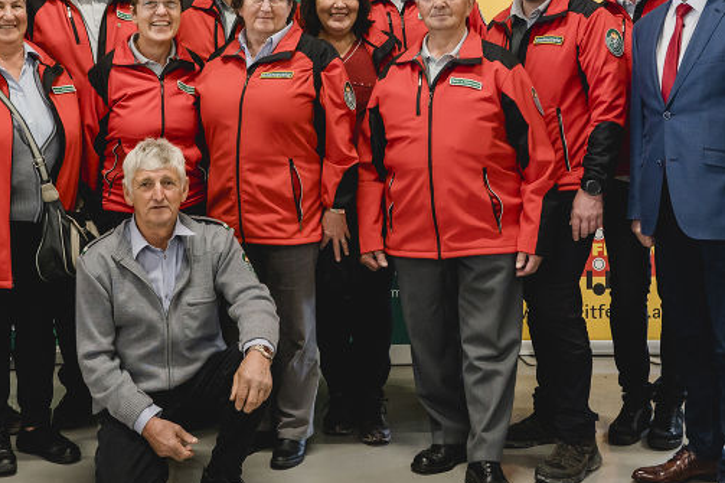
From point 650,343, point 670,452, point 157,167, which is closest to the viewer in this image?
point 157,167

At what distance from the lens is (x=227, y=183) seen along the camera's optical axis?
134 inches

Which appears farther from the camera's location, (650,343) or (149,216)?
(650,343)

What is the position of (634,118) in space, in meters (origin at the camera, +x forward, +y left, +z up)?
(3.24, -0.83, 0.37)

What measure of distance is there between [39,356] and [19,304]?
0.21 metres

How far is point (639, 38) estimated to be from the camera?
3192 mm

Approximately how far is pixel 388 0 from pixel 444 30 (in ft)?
2.45

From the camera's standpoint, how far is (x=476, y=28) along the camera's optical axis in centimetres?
332

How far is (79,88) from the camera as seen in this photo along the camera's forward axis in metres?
3.65

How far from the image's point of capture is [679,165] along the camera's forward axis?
2.98 meters

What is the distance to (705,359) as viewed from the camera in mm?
3155

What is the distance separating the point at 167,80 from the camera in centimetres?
343

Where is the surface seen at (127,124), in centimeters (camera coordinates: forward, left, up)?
(341, 76, 38)

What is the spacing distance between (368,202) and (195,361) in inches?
29.5

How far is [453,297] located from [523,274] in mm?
251

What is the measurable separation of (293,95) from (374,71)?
481 mm

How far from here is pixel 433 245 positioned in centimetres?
325

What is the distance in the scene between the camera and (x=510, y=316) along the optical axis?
3.28 metres

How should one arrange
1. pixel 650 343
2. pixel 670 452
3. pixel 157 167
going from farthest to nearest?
pixel 650 343 → pixel 670 452 → pixel 157 167

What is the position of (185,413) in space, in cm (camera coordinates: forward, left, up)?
(310, 52, -50)

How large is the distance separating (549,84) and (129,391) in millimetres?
1595

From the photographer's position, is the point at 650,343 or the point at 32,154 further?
the point at 650,343

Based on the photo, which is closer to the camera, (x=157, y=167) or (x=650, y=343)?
(x=157, y=167)
